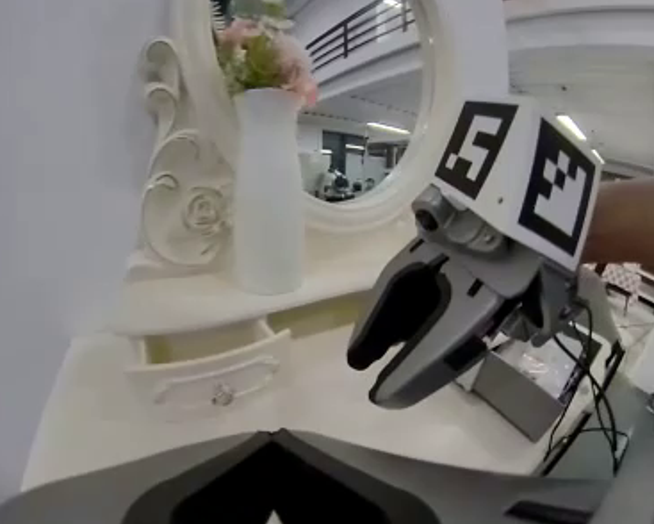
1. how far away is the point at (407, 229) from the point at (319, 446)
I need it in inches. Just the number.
21.0
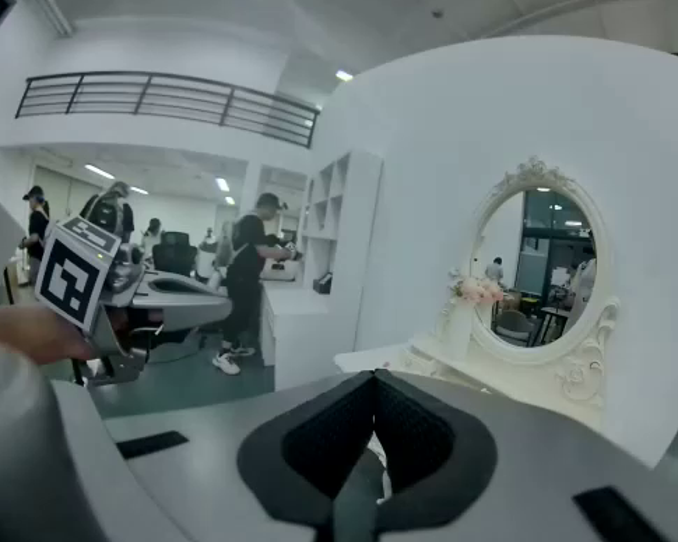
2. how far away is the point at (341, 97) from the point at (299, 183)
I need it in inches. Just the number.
62.2
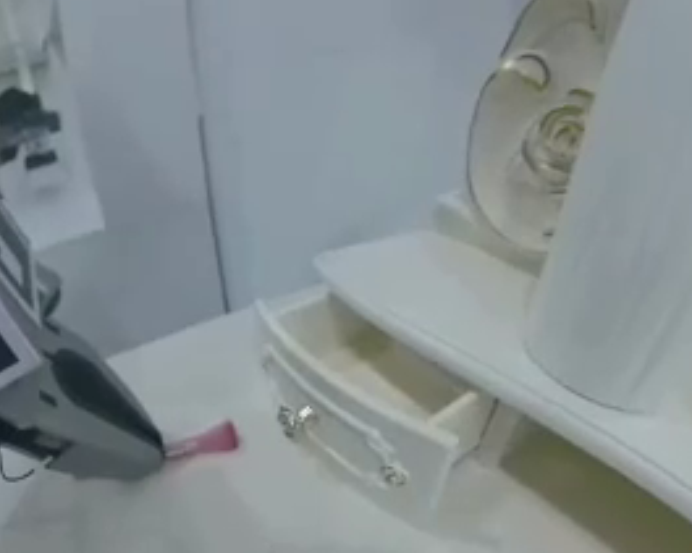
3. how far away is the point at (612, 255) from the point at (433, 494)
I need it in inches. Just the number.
5.4
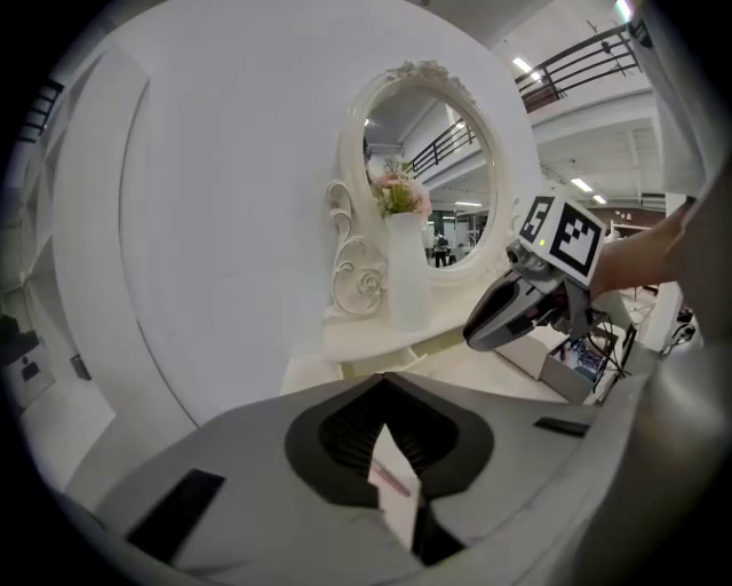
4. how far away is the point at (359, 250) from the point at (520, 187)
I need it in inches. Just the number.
25.5
